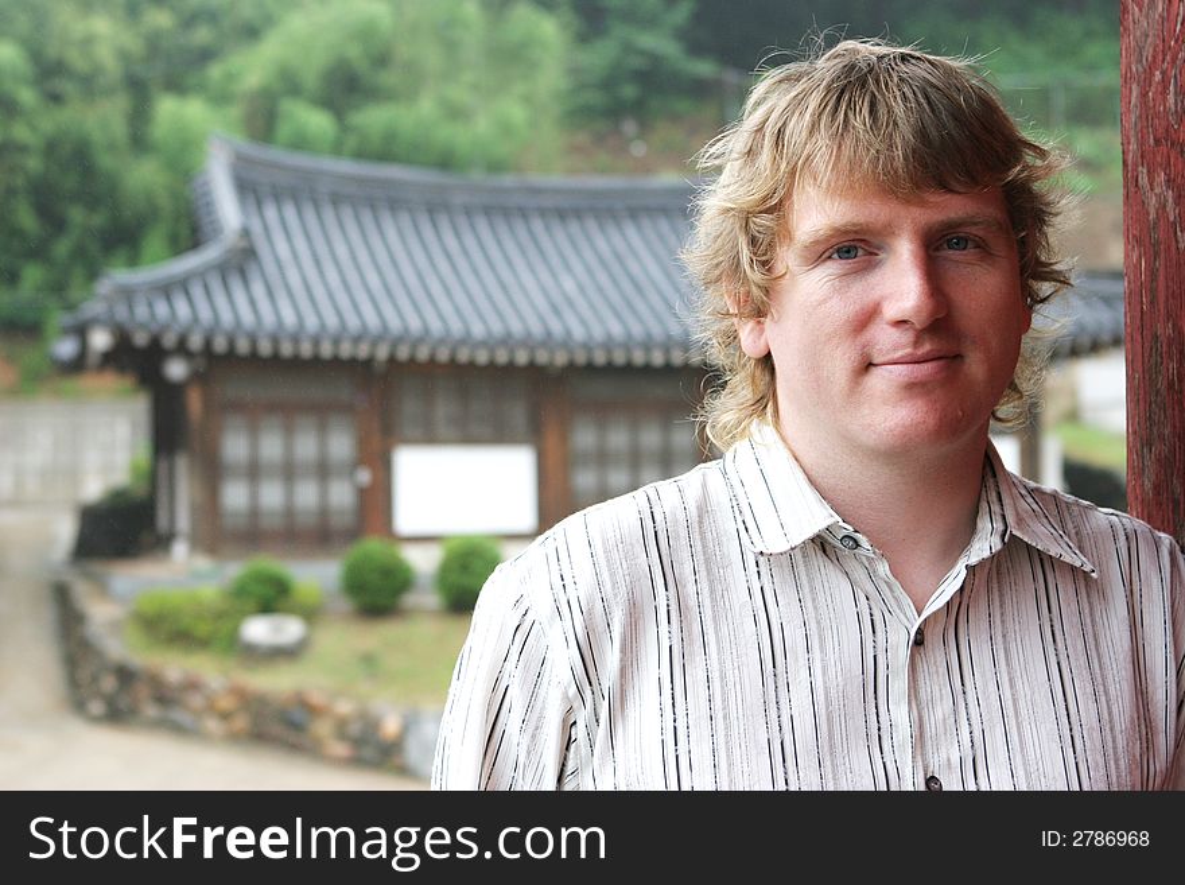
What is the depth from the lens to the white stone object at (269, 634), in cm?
576.2
